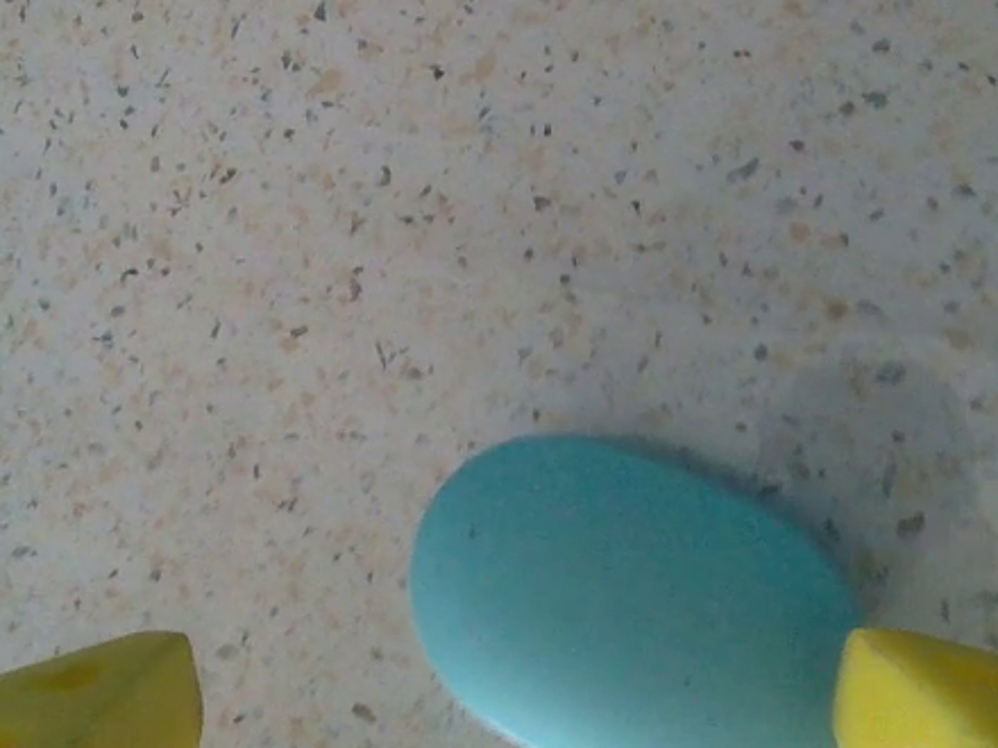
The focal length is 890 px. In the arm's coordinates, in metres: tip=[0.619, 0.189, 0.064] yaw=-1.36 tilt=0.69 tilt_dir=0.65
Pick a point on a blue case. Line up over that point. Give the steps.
Blue case: pixel (633, 622)
Spot straight below the gripper: (568, 643)
Gap right in the image ≈ 0.009 m
Gap up in the image ≈ 0.003 m
Image right, in the arm's axes = (cos(yaw), sin(yaw)) = (cos(-1.36), sin(-1.36)) = (0.209, -0.978)
Image up, in the arm's axes = (-sin(yaw), cos(yaw)) = (0.978, 0.209)
Move = gap right × image right + gap up × image up = 0.009 × (0.209, -0.978) + 0.003 × (0.978, 0.209) = (0.005, -0.008) m
Goal = tip + move = (0.619, 0.189) + (0.005, -0.008) = (0.624, 0.181) m
Length of the move = √(0.005² + (-0.008)²) = 0.009 m
Lined up before the move (within 0.02 m)? 0.009 < 0.02, so yes
